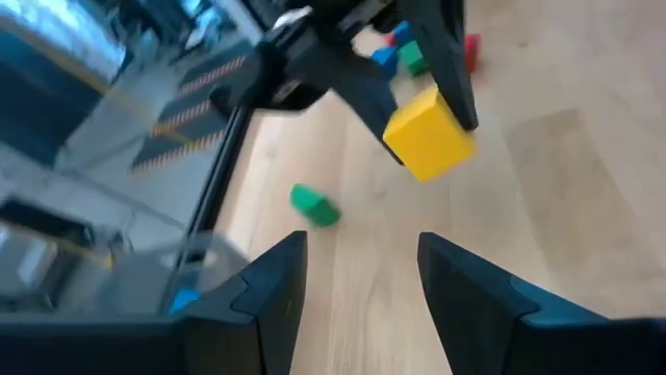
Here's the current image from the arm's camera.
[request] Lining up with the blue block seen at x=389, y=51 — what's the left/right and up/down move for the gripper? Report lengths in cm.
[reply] Right: 4.7 cm; up: 7.3 cm
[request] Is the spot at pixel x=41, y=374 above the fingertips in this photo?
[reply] No
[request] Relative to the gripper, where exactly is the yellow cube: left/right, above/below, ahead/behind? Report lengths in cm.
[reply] Right: 2.9 cm; up: 2.7 cm; forward: 4.7 cm
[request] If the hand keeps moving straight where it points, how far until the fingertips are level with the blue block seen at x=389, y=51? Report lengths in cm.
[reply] 29.4 cm
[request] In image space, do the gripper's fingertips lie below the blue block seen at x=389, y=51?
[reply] Yes
